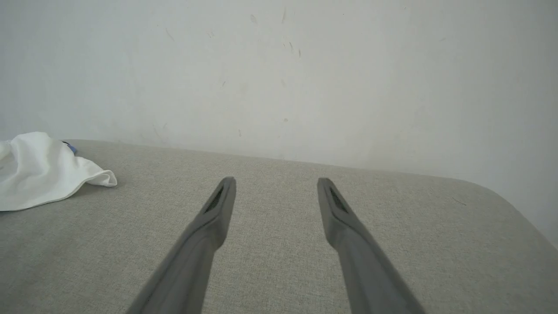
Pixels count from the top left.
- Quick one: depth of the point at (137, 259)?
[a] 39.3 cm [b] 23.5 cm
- b
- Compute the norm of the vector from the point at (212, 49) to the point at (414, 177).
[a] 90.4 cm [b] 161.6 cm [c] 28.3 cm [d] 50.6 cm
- d
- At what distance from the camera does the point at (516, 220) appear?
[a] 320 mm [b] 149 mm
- a
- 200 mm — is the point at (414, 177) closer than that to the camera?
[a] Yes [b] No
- b
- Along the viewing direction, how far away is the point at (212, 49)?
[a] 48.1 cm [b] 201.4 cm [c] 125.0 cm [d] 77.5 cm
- a
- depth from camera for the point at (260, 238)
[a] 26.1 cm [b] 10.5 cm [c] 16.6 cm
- a
